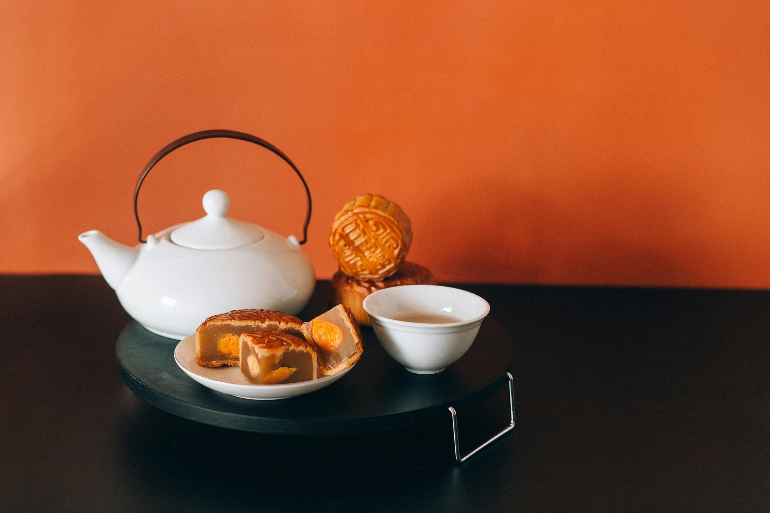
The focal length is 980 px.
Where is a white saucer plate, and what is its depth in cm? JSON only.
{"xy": [238, 381], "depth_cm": 80.7}
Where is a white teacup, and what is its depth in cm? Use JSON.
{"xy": [425, 323], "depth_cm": 81.1}
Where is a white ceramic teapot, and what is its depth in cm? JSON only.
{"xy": [205, 262], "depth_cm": 89.9}
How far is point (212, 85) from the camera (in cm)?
129.4
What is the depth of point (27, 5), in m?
1.271
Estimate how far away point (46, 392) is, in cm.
91.8
